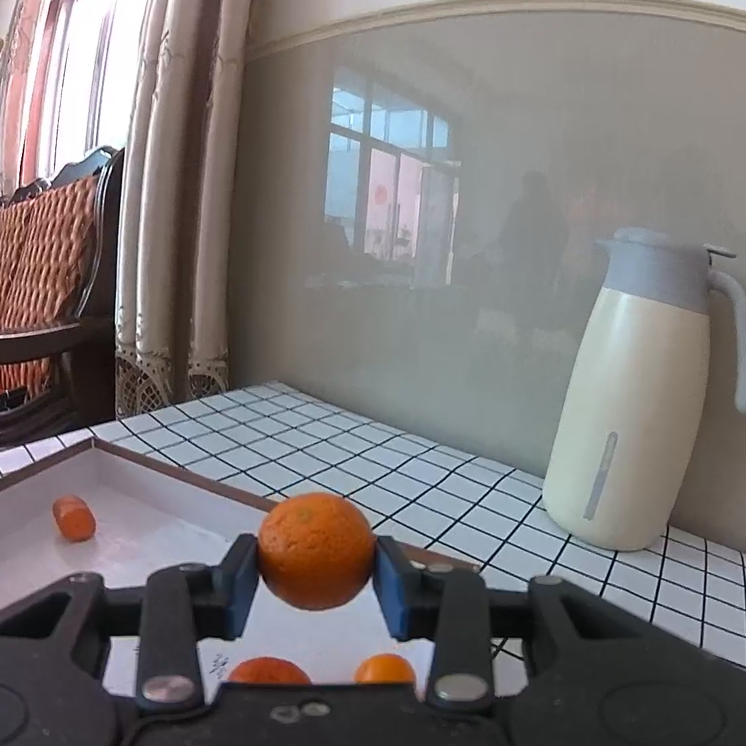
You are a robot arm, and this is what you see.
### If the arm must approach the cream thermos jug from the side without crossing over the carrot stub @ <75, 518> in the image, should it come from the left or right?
right

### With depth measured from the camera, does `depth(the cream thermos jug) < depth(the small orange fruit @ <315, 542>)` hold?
no

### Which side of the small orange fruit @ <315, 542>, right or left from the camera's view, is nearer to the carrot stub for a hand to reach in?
left

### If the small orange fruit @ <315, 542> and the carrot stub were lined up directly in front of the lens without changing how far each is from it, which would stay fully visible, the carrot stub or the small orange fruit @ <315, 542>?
the small orange fruit

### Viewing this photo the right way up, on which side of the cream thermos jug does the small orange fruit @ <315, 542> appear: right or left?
left

